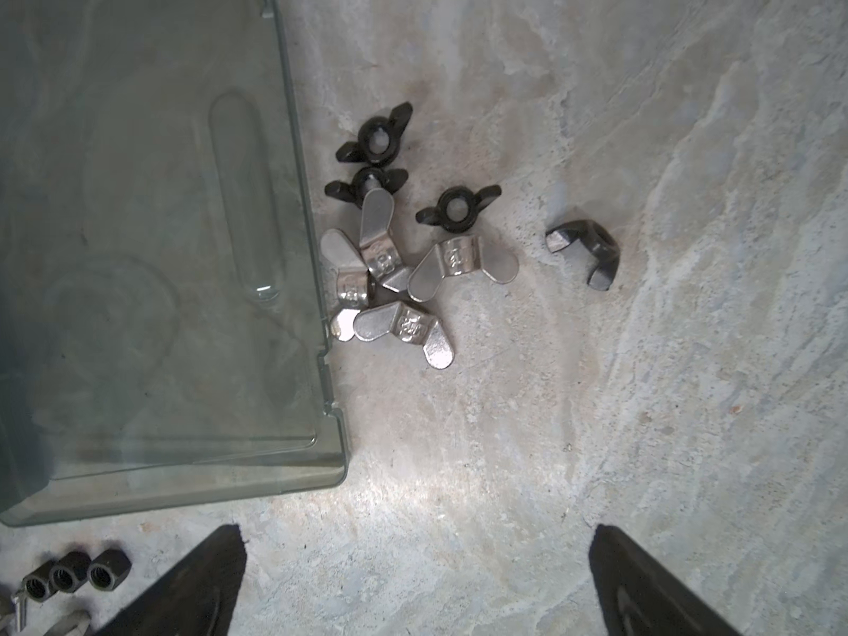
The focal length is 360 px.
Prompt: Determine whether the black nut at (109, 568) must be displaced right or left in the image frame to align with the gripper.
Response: Right.

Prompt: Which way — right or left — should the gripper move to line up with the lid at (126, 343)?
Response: Left.

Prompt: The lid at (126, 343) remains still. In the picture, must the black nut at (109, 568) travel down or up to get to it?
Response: Up.

